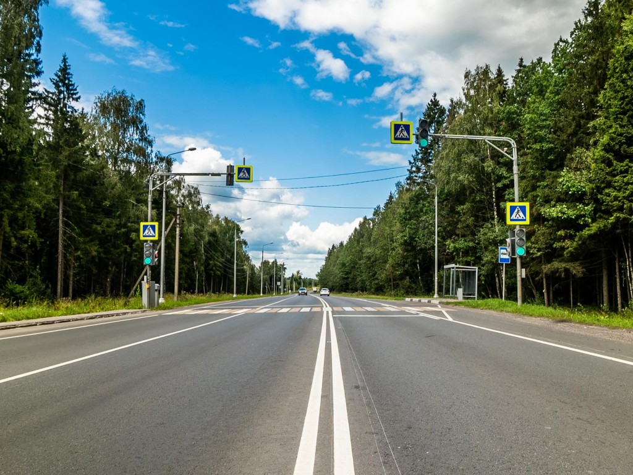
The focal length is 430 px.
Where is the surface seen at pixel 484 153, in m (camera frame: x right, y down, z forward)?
(13.23, -6.65, 33.69)

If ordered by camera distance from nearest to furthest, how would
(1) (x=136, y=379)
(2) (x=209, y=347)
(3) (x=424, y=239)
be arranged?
(1) (x=136, y=379) → (2) (x=209, y=347) → (3) (x=424, y=239)

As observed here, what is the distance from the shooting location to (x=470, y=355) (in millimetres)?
7949

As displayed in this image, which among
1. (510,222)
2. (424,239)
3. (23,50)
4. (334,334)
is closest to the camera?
(334,334)

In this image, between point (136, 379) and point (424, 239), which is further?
point (424, 239)

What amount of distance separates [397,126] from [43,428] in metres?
13.4

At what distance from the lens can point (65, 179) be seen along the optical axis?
34625mm

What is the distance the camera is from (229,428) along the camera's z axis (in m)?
4.05

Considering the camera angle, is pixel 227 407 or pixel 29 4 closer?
pixel 227 407

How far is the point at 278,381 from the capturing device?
6.02 metres

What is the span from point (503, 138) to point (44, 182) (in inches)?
1147

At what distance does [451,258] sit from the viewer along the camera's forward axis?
48.8 m

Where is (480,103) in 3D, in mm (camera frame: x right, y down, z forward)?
(13172, -10782, 34438)

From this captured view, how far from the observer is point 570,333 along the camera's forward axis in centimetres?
1148

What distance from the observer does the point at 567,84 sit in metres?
23.3

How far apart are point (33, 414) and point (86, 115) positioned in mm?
44424

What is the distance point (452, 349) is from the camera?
28.6 feet

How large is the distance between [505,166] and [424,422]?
31832mm

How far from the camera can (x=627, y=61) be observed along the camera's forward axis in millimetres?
17406

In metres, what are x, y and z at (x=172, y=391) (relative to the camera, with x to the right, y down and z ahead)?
(-1.83, 1.96, 5.46)

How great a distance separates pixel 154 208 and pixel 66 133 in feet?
49.3

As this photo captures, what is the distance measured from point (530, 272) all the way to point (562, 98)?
10.4 metres
